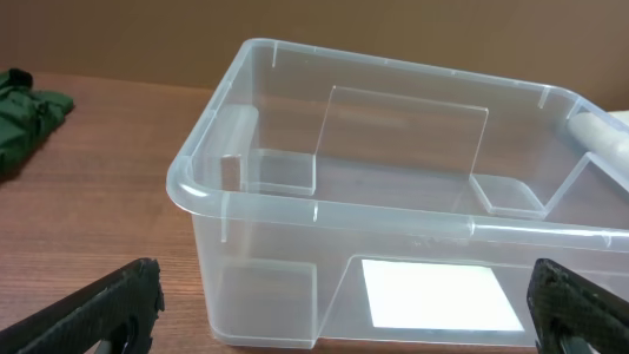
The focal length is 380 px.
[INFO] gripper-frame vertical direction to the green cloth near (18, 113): down
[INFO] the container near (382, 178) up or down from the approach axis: down
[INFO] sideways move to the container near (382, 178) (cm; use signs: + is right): 3.9
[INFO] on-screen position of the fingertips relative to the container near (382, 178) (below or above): below
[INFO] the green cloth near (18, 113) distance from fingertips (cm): 44.0
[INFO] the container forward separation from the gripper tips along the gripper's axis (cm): 31.5
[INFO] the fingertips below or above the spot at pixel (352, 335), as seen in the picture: above
